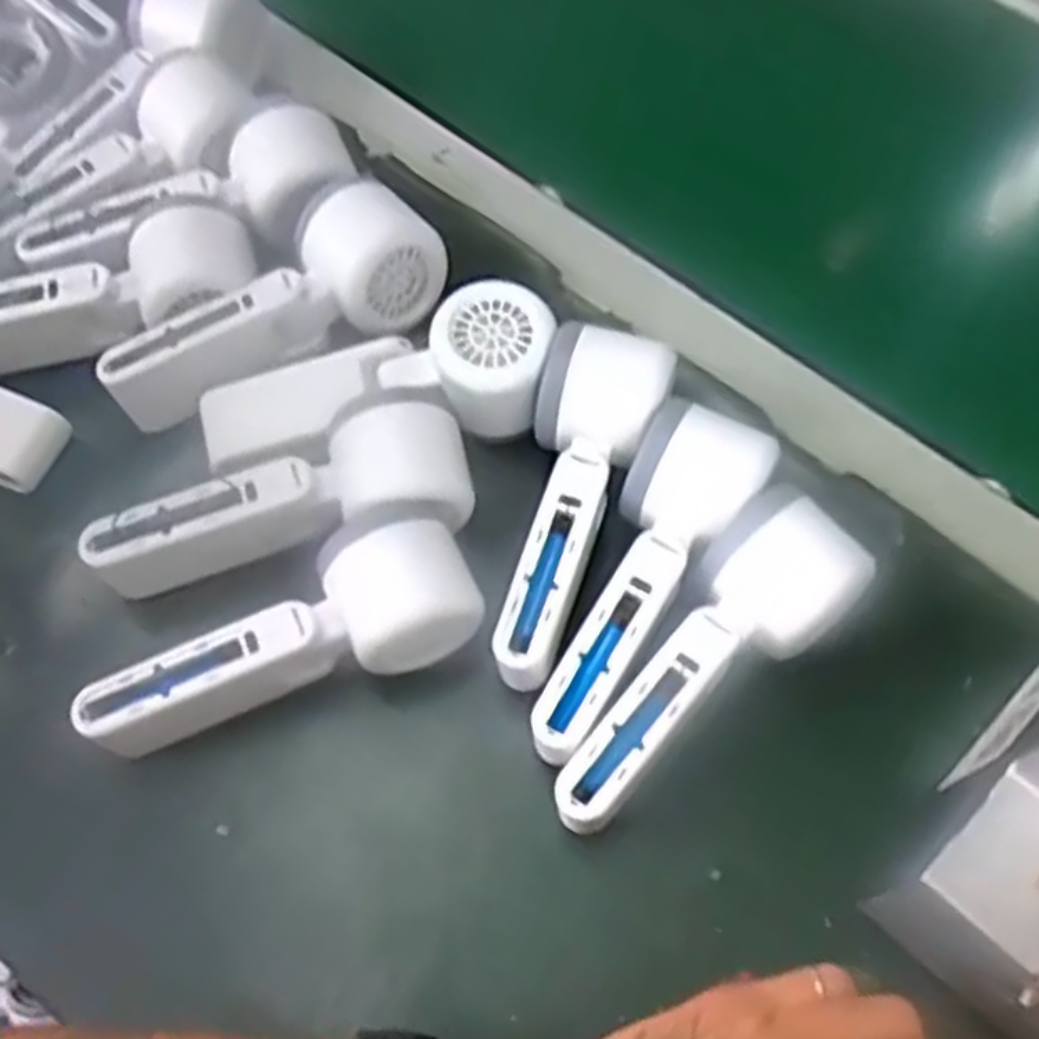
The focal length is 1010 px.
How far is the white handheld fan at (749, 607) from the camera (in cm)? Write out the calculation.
Endpoints: (837, 520), (564, 827)
Real span: about 16.8 cm
Apparent span = sqrt((837 - 564)^2 + (827 - 520)^2) = 411 px
Depth = focal length * real span / apparent span = 1010 * 16.8 / 411 = 41.3 cm
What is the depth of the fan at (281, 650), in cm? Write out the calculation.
Endpoints: (74, 728), (470, 571)
Real span: about 17.8 cm
Apparent span = sqrt((470 - 74)^2 + (728 - 571)^2) = 426 px
Depth = focal length * real span / apparent span = 1010 * 17.8 / 426 = 42.2 cm
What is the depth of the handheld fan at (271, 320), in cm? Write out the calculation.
Endpoints: (138, 427), (425, 220)
Real span: about 16.1 cm
Apparent span = sqrt((425 - 138)^2 + (427 - 220)^2) = 354 px
Depth = focal length * real span / apparent span = 1010 * 16.1 / 354 = 45.9 cm
